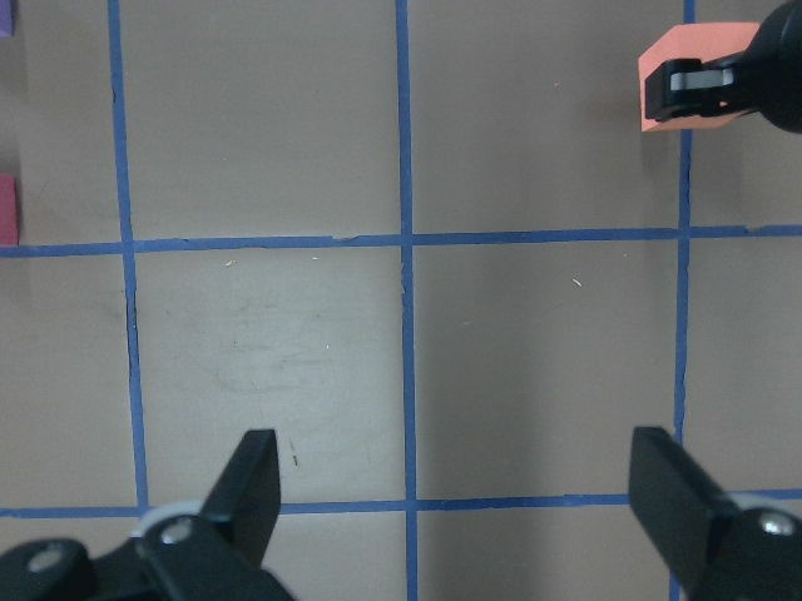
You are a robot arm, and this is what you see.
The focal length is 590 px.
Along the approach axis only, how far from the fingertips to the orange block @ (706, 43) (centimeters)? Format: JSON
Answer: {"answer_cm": 23.4}
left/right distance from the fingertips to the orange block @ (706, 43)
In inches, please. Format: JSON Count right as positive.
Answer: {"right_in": 6.4}
